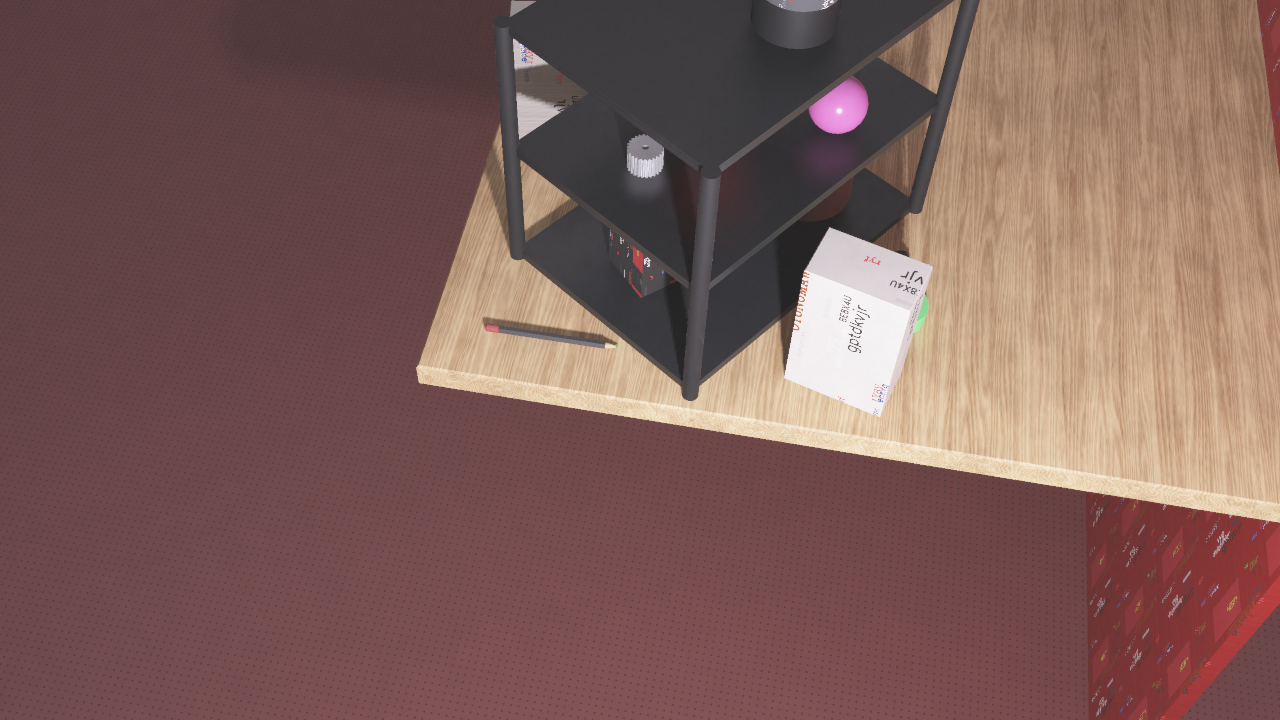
Operator: Along the viewing direction, how far away is the surface at [448, 383]?
Robot: ~1.38 metres
Operator: Along the viewing direction, how far away is the gear at [644, 156]?
Robot: ~1.29 metres
Operator: Along the viewing direction, how far away is the surface at [666, 21]?
Robot: ~1.21 metres
